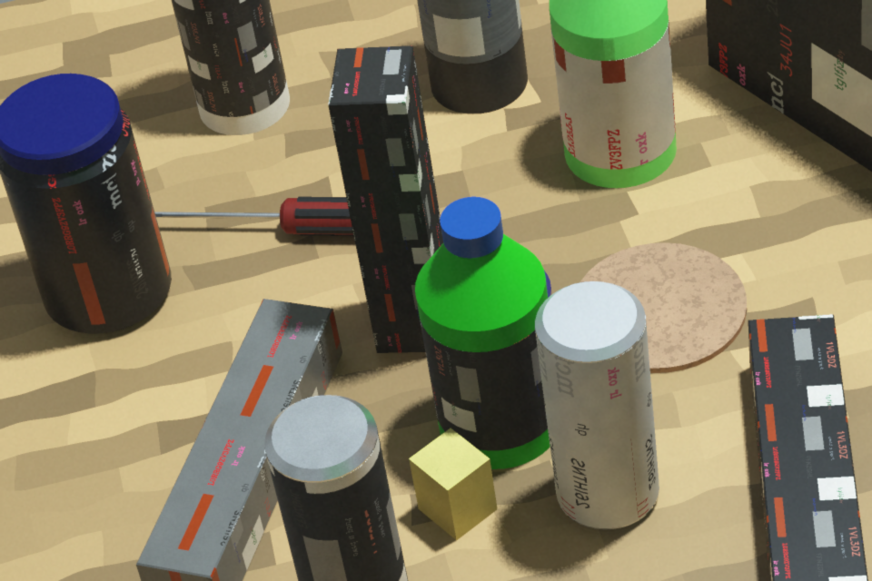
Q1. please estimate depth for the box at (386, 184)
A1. 1.25 m

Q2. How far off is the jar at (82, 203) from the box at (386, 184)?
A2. 0.17 m

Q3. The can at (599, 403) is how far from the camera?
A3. 1.17 m

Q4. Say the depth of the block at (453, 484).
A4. 1.22 m

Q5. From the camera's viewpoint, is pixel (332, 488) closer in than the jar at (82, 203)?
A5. yes

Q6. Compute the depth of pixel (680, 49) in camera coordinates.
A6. 1.50 m

